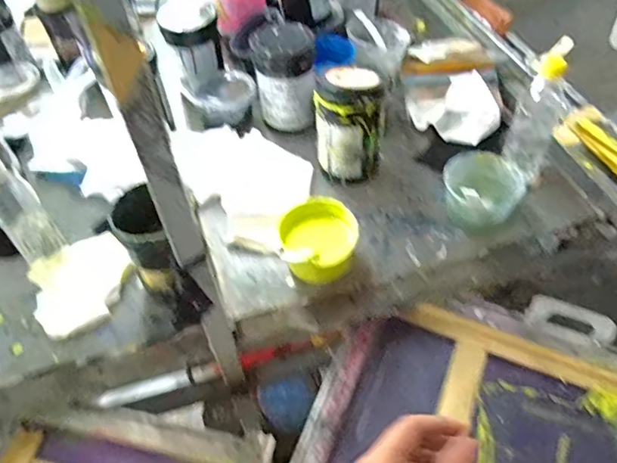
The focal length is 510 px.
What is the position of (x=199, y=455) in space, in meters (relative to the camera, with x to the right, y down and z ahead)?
(-0.152, 0.312, 0.715)

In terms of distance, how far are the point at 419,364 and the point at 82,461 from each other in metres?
0.515

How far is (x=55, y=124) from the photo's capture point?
37.15 inches

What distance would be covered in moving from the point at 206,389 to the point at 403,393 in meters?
0.299

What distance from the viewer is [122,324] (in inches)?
28.70

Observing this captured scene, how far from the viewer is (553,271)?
0.843 meters

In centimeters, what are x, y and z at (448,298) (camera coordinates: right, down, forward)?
(22.3, 10.7, 82.0)

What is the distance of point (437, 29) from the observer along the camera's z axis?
129.5 cm

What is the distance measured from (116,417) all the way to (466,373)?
0.525 m

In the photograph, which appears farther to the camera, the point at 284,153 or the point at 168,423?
the point at 284,153

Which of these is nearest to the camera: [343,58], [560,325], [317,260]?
[317,260]

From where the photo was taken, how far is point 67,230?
0.863 meters

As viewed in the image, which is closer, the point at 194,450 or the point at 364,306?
the point at 194,450

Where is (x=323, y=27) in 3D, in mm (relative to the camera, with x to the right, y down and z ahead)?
(31, -422, 1062)

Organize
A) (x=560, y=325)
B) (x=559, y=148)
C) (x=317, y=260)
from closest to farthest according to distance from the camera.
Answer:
(x=317, y=260) → (x=560, y=325) → (x=559, y=148)

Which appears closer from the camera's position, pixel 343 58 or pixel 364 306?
pixel 364 306

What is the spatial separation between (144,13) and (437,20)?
757mm

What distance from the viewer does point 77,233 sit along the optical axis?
85.8cm

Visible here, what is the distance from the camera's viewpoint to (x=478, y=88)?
3.189ft

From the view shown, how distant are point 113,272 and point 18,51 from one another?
0.628 metres

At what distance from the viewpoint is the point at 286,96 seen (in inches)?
36.25

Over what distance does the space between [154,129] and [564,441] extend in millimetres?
696

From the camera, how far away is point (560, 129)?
95.6cm
